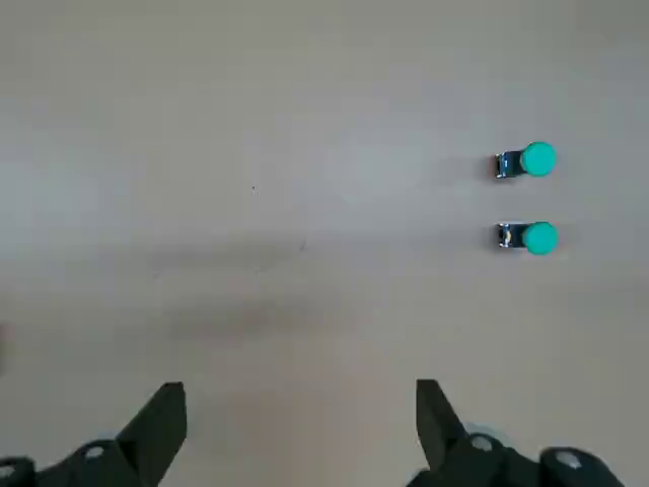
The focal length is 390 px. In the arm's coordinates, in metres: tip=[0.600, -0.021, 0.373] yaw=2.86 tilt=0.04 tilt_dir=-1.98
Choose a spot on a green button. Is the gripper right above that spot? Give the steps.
Green button: at (539, 156)
Where the gripper would land: (319, 265)
Offset right in the picture ≈ 0.244 m
Offset up in the picture ≈ 0.129 m
Picture right, in the arm's axes = (cos(yaw), sin(yaw)) = (cos(2.86), sin(2.86)) = (-0.961, 0.278)
Picture up, in the arm's axes = (-sin(yaw), cos(yaw)) = (-0.278, -0.961)
Move = offset right × picture right + offset up × picture up = 0.244 × (-0.961, 0.278) + 0.129 × (-0.278, -0.961) = (-0.270, -0.056) m
Goal = tip + move = (0.600, -0.021) + (-0.270, -0.056) = (0.330, -0.077) m
Length of the move = √((-0.270)² + (-0.056)²) = 0.276 m
Lined up (within 0.02 m)? 0.276 ≥ 0.02, so no
